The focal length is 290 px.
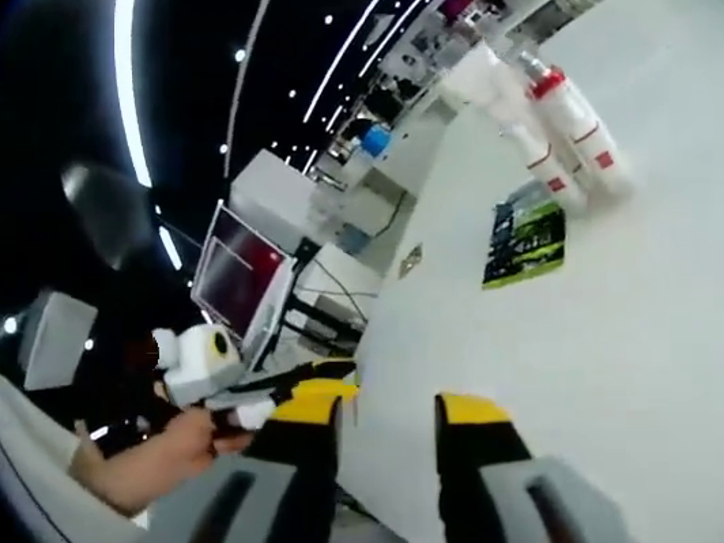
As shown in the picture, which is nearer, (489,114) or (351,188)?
(489,114)

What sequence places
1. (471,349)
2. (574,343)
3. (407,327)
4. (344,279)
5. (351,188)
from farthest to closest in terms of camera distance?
1. (351,188)
2. (344,279)
3. (407,327)
4. (471,349)
5. (574,343)

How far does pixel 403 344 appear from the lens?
413mm

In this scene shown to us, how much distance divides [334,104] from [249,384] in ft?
19.66

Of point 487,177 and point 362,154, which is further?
point 362,154

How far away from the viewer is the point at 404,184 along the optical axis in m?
3.02

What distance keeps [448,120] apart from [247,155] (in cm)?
349.8

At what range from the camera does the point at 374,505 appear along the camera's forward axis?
0.25 meters

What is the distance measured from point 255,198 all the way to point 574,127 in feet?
15.47

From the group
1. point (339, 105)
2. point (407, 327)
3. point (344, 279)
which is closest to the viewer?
point (407, 327)

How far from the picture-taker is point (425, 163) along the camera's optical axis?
2.72 metres

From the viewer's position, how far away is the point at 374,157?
9.904ft

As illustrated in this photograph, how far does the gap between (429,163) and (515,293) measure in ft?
8.99

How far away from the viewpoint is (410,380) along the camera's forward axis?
345mm

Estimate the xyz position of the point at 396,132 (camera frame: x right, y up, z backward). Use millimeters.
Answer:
(377, 1597, -2984)

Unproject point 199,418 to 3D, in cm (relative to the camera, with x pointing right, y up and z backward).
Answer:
(-14.6, -12.8, -19.6)

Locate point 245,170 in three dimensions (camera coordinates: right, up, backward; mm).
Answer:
(-2024, 1711, -4397)

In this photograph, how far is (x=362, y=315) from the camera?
2.08m

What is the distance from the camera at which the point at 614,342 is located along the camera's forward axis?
0.14 metres

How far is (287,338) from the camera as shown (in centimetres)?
179.2

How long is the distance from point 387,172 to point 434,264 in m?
2.72

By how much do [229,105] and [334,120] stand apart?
261.1cm

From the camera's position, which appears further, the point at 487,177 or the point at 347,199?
the point at 347,199
